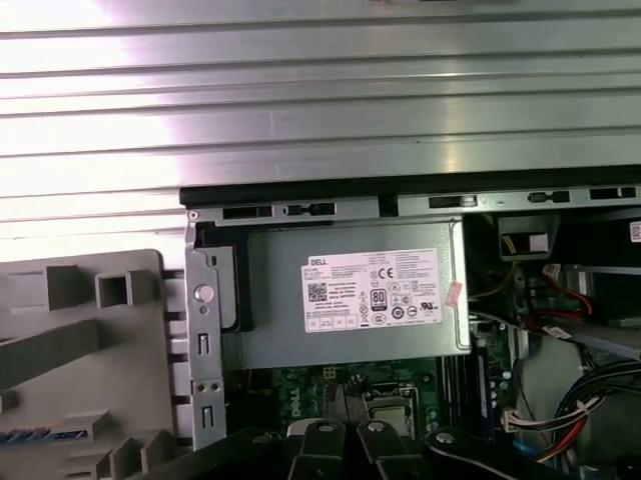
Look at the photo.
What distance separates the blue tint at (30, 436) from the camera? 0.344 metres
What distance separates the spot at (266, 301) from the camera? 0.221 metres
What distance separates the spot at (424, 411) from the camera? 0.362 metres
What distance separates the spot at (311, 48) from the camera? 0.385 metres
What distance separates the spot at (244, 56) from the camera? 0.383 metres
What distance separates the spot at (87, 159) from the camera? 0.377 metres
